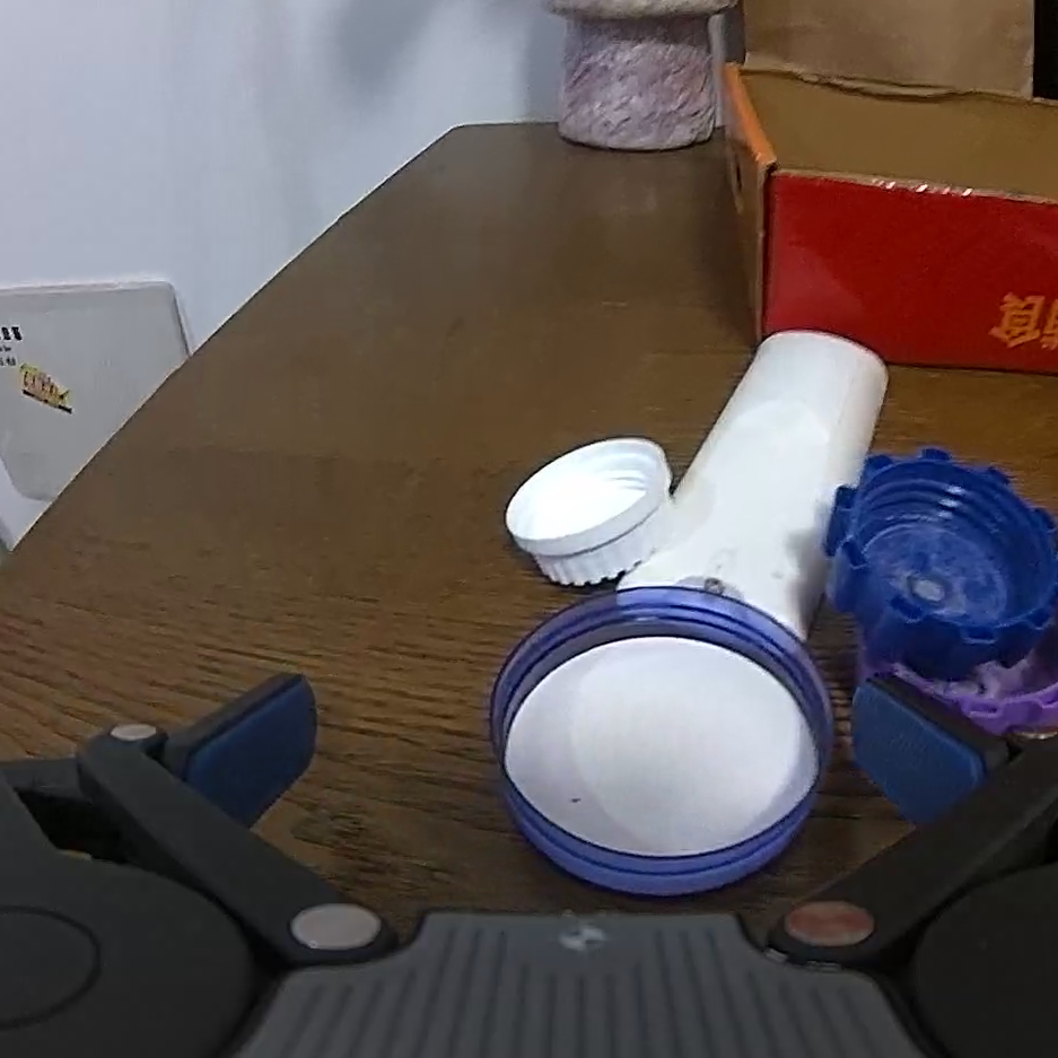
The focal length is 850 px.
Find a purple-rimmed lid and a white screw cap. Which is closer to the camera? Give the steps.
Purple-rimmed lid: at (658, 752), depth ~ 16.1 cm
White screw cap: at (586, 510), depth ~ 20.0 cm
Comparison: 16.1 < 20.0
Answer: purple-rimmed lid
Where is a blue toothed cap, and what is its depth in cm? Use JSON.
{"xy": [945, 578], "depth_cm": 16.0}
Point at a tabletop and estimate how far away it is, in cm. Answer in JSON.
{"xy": [320, 442], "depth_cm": 27.0}
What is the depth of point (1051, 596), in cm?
15.2
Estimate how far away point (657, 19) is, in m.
0.481
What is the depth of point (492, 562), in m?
0.221
